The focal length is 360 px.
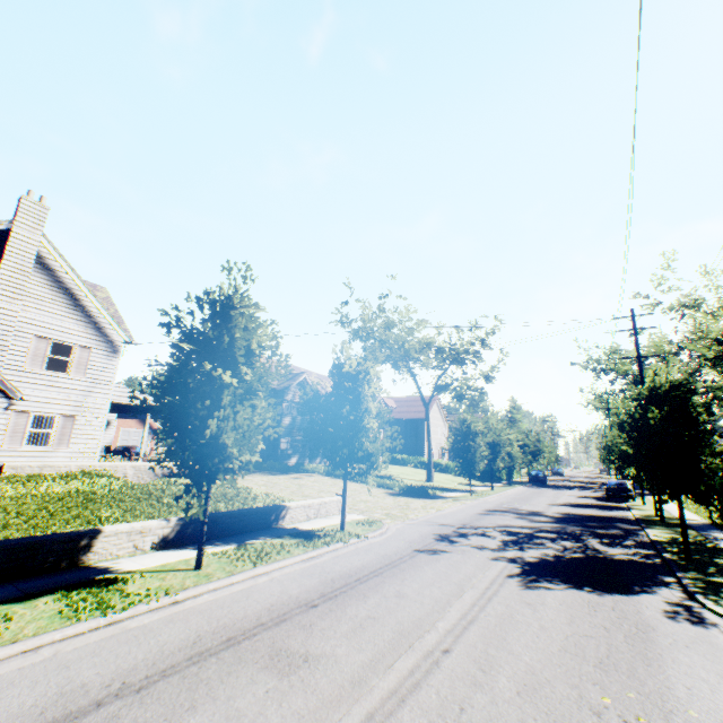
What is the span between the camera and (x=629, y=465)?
2259 centimetres

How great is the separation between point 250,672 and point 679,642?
723 centimetres

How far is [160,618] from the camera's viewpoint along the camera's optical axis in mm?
6363

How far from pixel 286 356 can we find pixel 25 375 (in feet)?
48.8

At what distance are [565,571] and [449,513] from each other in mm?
9385

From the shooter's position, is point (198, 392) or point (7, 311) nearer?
point (198, 392)

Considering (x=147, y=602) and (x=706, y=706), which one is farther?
(x=147, y=602)

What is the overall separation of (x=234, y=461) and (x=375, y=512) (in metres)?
11.5

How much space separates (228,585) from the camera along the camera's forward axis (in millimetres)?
8000

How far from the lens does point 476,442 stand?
2786 cm

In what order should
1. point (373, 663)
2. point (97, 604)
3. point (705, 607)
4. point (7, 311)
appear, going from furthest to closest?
point (7, 311) > point (705, 607) > point (97, 604) > point (373, 663)

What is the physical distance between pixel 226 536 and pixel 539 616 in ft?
30.5

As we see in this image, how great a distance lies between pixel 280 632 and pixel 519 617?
4527 millimetres

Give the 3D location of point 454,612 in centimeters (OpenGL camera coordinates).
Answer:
(183, -493, -709)

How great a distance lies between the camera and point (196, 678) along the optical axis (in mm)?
4758

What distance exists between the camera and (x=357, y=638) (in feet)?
19.5

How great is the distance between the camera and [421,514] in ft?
60.4

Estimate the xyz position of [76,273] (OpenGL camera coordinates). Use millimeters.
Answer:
(-14289, 4386, -18109)

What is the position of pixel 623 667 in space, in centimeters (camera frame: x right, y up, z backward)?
(395, -461, -546)

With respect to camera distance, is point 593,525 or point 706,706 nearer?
point 706,706

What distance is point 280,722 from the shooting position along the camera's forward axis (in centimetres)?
405

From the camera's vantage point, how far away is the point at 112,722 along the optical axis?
3949 mm

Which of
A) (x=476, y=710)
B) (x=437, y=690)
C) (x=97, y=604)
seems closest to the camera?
(x=476, y=710)
